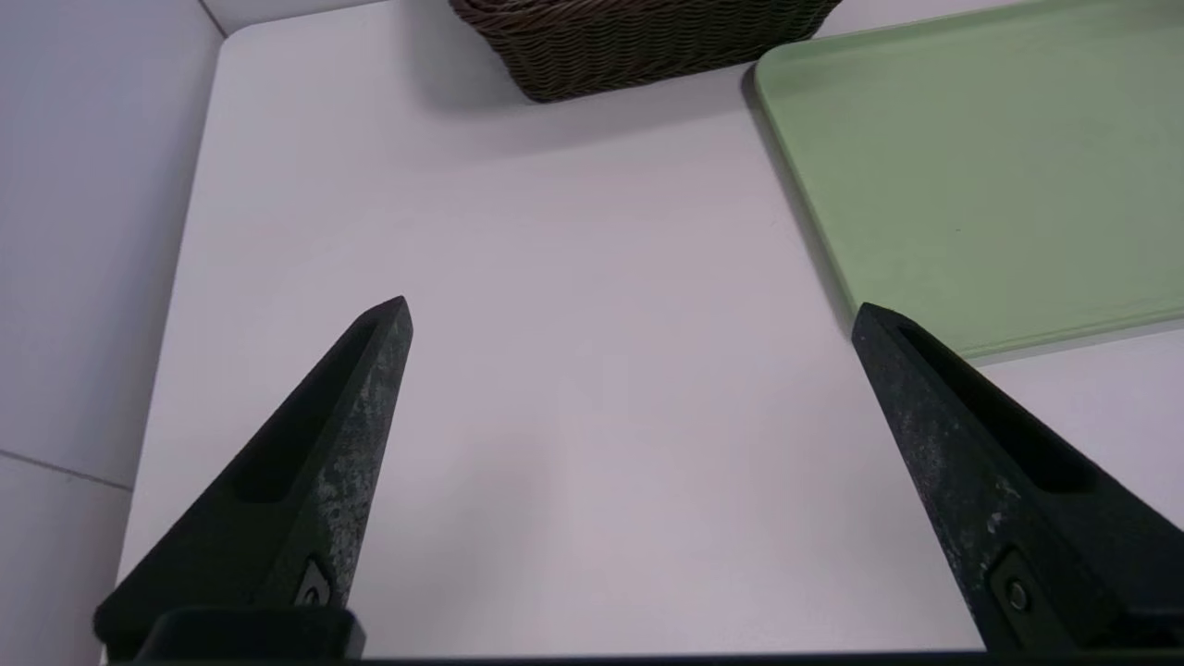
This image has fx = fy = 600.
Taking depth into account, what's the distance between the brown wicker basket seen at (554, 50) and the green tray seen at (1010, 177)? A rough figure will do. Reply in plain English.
As the crow flies, the brown wicker basket seen at (554, 50) to the green tray seen at (1010, 177) is 306 mm.
